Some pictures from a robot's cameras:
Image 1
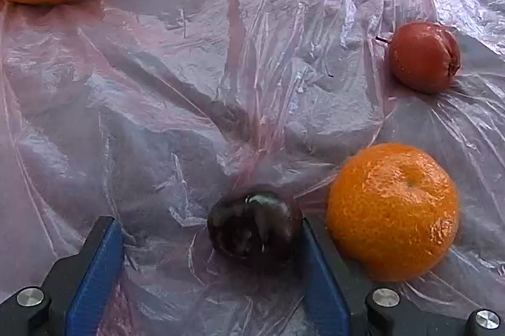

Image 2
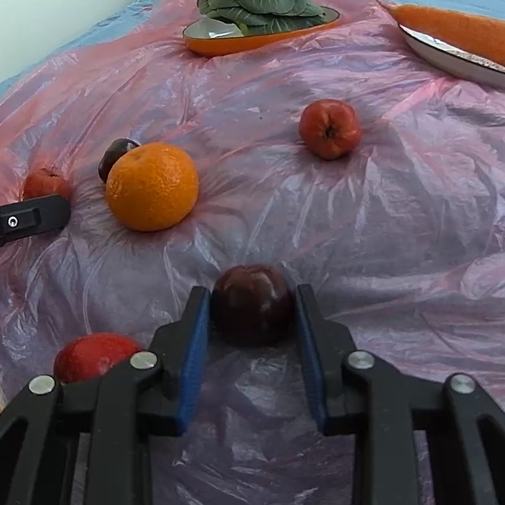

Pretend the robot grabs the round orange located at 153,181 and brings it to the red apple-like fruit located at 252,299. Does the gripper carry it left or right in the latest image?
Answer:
right
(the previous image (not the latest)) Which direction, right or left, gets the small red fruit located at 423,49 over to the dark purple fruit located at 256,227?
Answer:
left
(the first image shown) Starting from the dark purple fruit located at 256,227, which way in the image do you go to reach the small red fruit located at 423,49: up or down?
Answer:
up
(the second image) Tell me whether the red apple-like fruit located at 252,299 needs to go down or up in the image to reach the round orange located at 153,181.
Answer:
up
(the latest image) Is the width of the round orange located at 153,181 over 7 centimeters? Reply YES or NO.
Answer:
NO.
